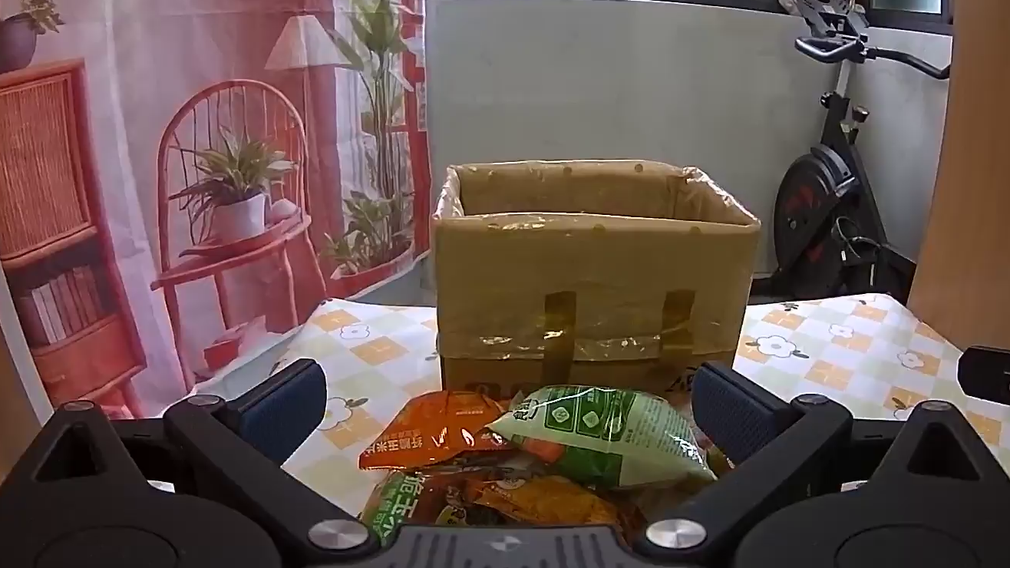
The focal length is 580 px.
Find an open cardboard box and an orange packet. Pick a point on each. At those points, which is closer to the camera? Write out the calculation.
Open cardboard box: pixel (595, 295), depth ≈ 50.9 cm
Orange packet: pixel (434, 433), depth ≈ 43.7 cm
Comparison: 43.7 < 50.9
Answer: orange packet
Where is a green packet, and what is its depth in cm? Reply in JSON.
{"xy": [610, 433], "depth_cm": 36.7}
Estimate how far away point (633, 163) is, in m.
0.679
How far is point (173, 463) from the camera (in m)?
0.081
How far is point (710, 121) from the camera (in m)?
1.897
